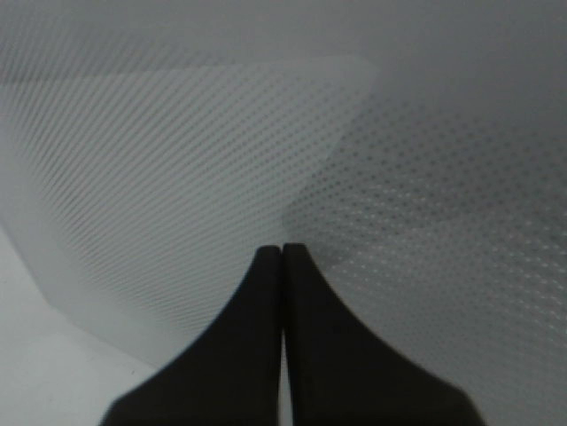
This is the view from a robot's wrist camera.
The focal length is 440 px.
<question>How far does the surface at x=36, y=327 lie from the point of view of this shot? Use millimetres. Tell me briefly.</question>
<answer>The camera is separated from the surface at x=36, y=327 by 283mm.</answer>
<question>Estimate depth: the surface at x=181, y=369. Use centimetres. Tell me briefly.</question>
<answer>From the viewpoint of this photo, the surface at x=181, y=369 is 6.6cm away.</answer>
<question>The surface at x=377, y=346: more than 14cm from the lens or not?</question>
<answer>no</answer>
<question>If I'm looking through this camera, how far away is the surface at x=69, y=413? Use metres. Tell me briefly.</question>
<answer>Along the camera's viewing axis, the surface at x=69, y=413 is 0.243m out.</answer>
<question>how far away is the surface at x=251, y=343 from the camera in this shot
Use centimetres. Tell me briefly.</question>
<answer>Looking through the camera, the surface at x=251, y=343 is about 7.4cm away.</answer>
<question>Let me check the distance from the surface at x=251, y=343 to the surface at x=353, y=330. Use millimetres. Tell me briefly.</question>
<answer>The straight-line distance between the surface at x=251, y=343 and the surface at x=353, y=330 is 18mm.</answer>
